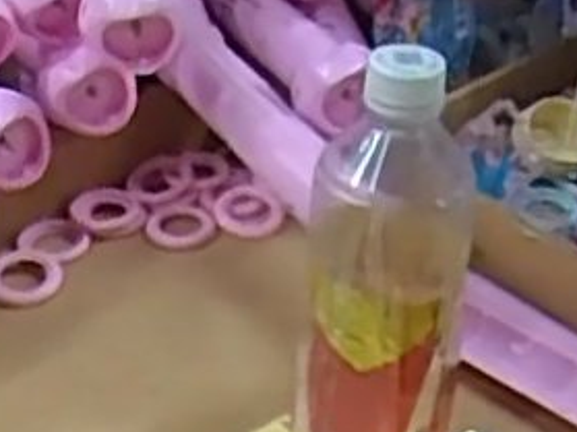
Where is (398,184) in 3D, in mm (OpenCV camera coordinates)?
(44, -12, 539)

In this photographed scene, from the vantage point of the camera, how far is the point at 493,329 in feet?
2.11

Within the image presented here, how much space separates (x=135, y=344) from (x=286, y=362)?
75mm

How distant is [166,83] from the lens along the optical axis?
72.3 cm

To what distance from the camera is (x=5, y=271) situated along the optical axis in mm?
691

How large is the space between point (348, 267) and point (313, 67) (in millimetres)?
132

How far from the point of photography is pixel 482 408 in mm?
610

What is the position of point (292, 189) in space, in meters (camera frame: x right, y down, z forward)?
(0.002, -0.013, 0.653)

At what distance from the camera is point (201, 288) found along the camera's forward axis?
2.256 feet

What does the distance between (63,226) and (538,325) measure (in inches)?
10.09

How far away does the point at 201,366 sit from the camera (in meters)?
0.64

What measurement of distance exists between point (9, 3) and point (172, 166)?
136 mm

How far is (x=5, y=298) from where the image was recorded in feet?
2.22

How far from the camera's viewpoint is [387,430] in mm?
558

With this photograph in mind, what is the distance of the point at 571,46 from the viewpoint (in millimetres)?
814

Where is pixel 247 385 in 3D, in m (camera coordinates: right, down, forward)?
(-0.019, 0.079, 0.621)
